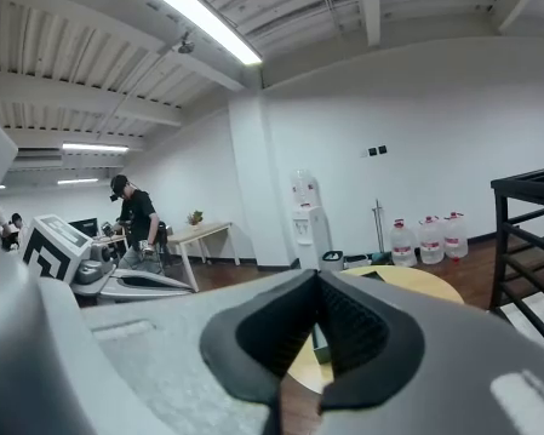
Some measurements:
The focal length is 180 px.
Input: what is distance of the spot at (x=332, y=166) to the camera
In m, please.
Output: about 1.95 m
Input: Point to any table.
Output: (x=423, y=280)
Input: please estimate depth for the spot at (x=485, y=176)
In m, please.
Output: about 1.09 m
